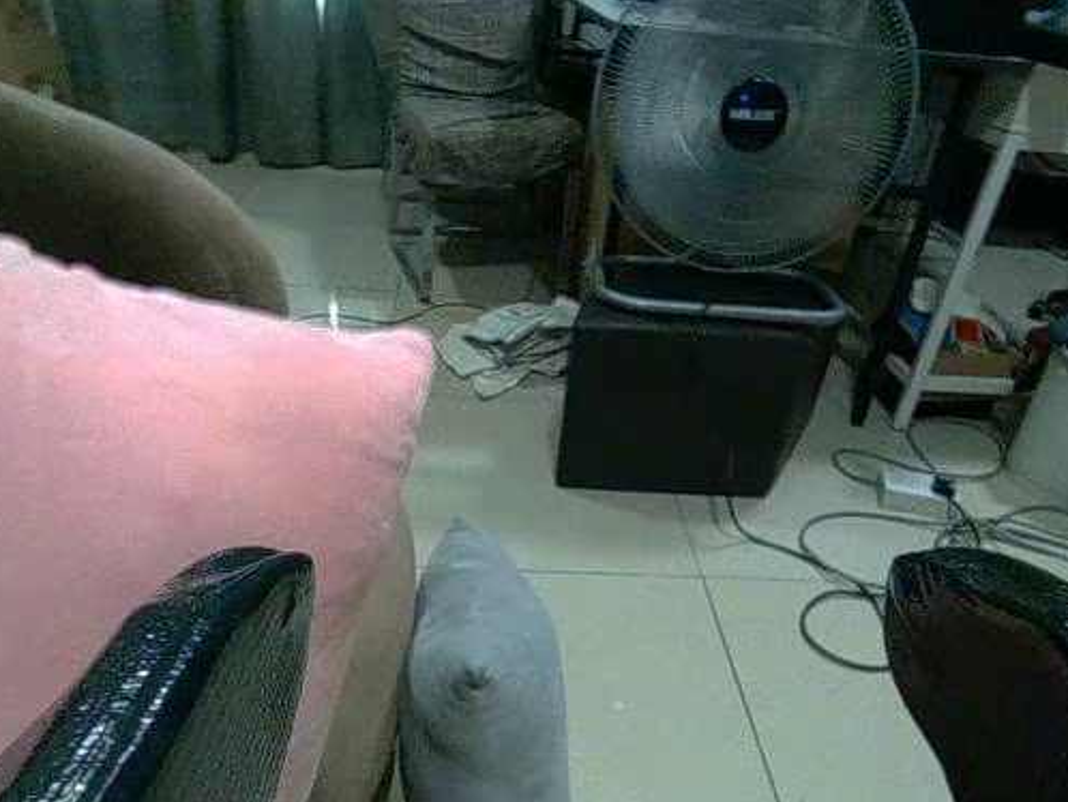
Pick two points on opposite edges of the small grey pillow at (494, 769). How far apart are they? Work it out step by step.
Actual span ≈ 14.5 cm
Edge pixels: (399, 769), (567, 769)
Apparent span = 567 - 399 = 168 px
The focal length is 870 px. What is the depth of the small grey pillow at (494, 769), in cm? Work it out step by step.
Depth = focal length * actual span / apparent span = 870 * 14.5 / 168 = 75.1 cm
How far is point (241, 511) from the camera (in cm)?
27.4
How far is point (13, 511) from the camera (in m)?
0.23
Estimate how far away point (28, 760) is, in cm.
6.2
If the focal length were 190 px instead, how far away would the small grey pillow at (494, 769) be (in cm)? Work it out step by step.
Depth = focal length * actual span / apparent span = 190 * 14.5 / 168 = 16.4 cm
